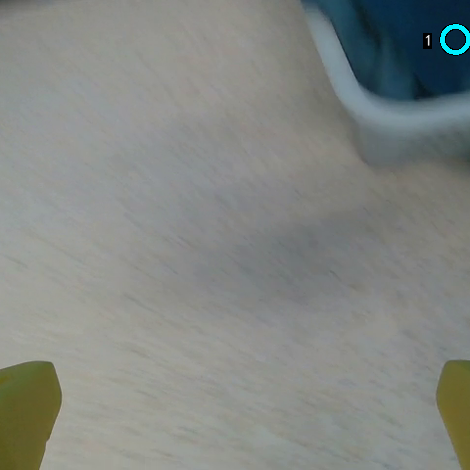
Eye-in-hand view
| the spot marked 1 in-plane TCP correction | Right: 5 inches, up: 3 inches. |
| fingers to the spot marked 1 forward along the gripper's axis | 7 inches. |
